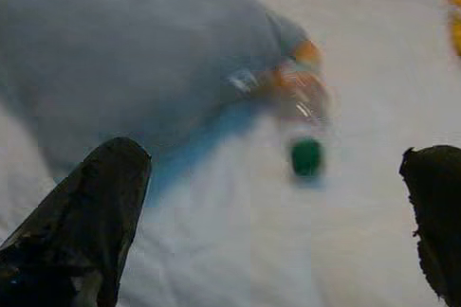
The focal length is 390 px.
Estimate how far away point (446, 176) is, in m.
0.083
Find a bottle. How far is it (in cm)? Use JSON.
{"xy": [302, 98], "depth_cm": 39.3}
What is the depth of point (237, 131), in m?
0.395
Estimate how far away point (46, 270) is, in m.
0.057
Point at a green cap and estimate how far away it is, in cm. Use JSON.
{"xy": [305, 151], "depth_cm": 33.2}
